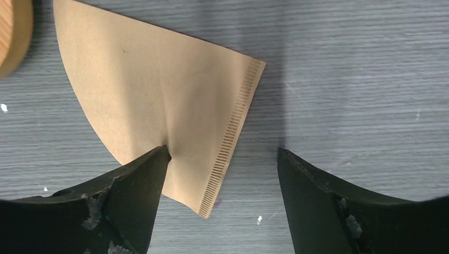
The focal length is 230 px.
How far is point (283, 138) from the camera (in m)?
0.148
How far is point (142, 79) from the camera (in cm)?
13.4
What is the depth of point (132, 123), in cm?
14.4
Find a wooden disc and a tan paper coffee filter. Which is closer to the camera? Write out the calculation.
Wooden disc: pixel (16, 31), depth ≈ 10.5 cm
Tan paper coffee filter: pixel (164, 85), depth ≈ 13.5 cm
Compare the depths: 10.5 < 13.5
Closer: wooden disc
